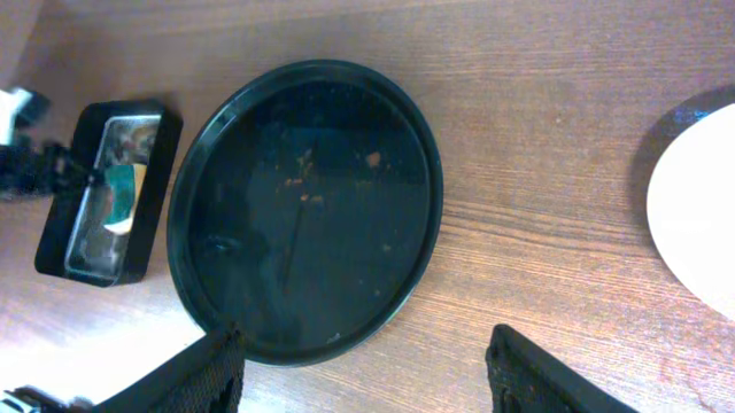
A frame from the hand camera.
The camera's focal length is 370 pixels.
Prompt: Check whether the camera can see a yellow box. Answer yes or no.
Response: No.

Prompt: Relative to my fingertips, how far to the side is the white plate at <701, 218> (millimetres)? Leave out the unit. Use signs: + is left. If it isn't there, say None.
Response: -276

